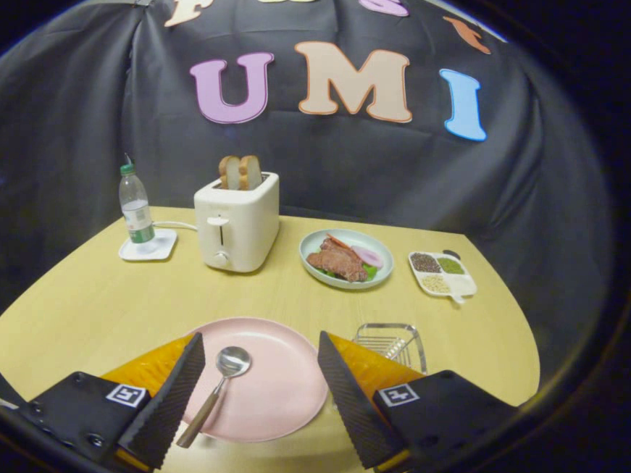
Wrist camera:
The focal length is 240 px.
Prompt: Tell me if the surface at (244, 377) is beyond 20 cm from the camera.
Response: Yes

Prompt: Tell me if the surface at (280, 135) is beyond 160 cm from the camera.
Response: No

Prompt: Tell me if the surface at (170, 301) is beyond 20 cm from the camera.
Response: Yes

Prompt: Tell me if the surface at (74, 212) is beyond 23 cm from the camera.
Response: Yes

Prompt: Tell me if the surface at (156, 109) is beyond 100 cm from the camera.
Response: No

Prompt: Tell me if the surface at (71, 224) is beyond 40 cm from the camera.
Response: Yes

